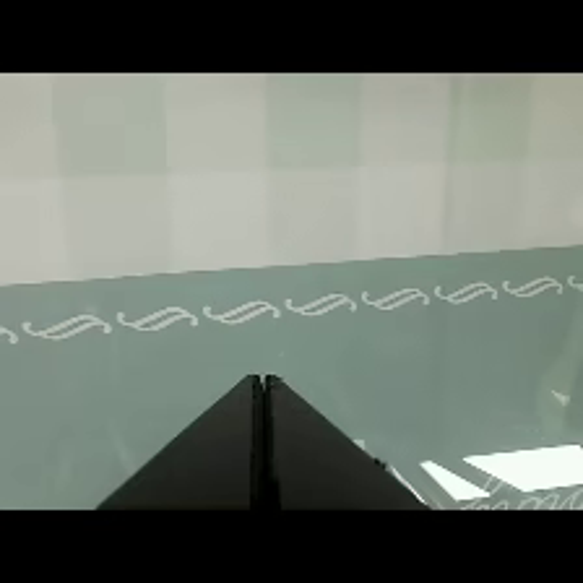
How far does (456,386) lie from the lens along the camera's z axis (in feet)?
0.962

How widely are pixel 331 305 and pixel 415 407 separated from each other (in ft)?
0.217

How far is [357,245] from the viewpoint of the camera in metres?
0.264

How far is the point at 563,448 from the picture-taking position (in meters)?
0.317

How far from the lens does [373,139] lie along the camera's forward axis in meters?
0.255

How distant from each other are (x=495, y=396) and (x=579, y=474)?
0.072 meters

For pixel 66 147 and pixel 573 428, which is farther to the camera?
pixel 573 428

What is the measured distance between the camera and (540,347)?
11.81 inches

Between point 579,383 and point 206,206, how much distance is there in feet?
0.673

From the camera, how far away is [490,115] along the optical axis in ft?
0.870

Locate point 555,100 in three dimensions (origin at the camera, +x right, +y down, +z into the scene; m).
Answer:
(0.123, -0.087, 0.271)

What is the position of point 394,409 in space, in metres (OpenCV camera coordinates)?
(0.056, 0.050, 0.288)

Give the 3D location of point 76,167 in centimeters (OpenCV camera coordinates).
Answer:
(-7.1, -4.9, 22.9)

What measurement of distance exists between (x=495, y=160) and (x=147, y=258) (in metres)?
0.155

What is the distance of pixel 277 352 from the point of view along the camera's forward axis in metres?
0.266

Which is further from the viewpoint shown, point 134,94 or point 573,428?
point 573,428

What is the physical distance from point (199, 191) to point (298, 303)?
2.45 inches

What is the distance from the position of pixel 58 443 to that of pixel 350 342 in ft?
0.422

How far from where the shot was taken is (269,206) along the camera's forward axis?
0.251 meters

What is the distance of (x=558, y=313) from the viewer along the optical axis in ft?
0.977
